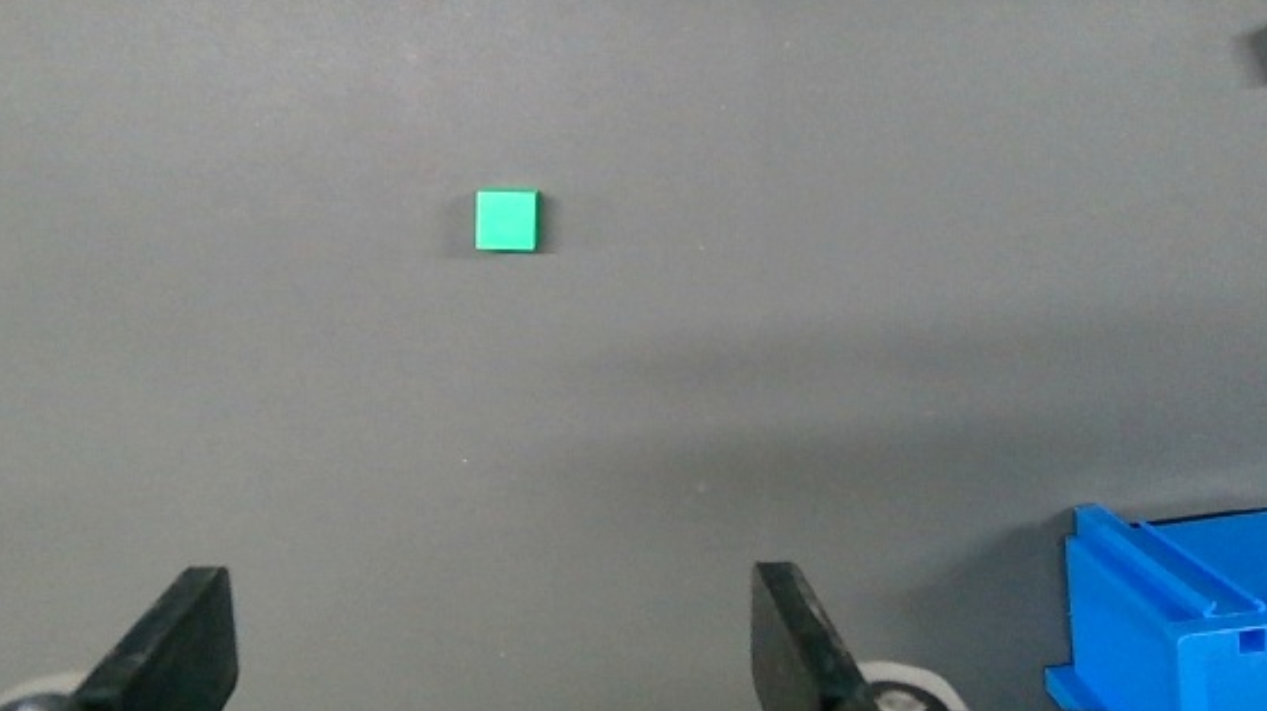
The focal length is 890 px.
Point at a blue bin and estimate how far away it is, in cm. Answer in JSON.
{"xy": [1174, 657], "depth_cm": 44.7}
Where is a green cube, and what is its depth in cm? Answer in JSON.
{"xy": [506, 218], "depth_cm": 54.1}
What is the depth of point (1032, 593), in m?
0.596
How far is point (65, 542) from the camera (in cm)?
62.0
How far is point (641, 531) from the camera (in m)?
0.600
